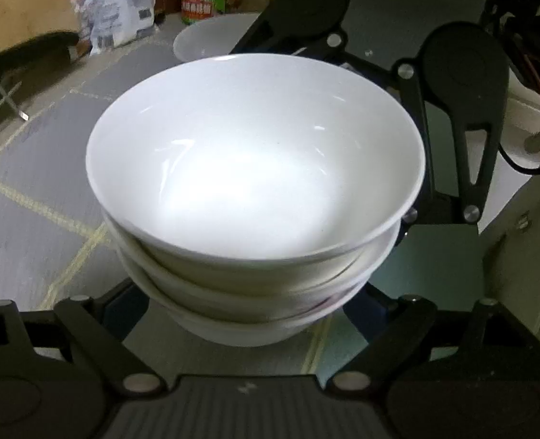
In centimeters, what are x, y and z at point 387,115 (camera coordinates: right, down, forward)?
(4.2, -3.6, 11.8)

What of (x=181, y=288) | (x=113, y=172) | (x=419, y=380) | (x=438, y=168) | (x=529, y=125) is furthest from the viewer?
(x=529, y=125)

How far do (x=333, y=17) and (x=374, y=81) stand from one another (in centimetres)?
3.9

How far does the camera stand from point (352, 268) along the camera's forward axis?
0.090 meters

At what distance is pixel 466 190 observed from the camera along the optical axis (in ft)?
0.421

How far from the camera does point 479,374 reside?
0.059 m

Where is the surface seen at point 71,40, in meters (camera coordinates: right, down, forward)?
(-0.217, -0.194, 0.311)

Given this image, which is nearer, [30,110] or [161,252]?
[161,252]

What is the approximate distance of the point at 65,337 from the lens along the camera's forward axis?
8.2cm

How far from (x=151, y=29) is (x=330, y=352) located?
1.518ft

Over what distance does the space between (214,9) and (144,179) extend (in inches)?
16.85

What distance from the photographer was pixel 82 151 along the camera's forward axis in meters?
0.271

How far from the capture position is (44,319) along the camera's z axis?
0.264ft

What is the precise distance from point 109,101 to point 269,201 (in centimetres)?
26.3

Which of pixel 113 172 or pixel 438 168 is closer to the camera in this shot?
pixel 113 172

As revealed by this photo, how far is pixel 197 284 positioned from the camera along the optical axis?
0.084 m

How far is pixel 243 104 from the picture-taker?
147 mm
